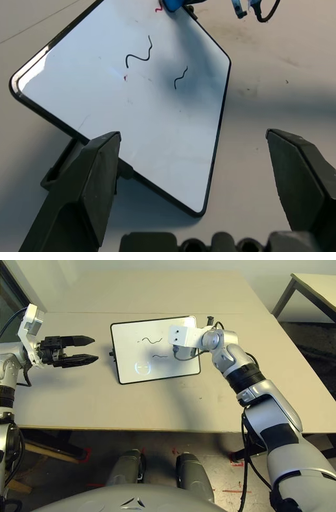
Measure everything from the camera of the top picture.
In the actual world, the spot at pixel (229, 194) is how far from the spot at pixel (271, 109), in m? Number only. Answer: 0.152
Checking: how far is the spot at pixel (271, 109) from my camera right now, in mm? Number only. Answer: 344
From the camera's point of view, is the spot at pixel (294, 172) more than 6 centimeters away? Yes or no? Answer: yes
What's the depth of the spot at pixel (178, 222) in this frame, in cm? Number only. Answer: 22.7
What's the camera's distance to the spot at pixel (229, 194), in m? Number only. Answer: 0.251
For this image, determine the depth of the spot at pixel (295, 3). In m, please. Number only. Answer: 0.598
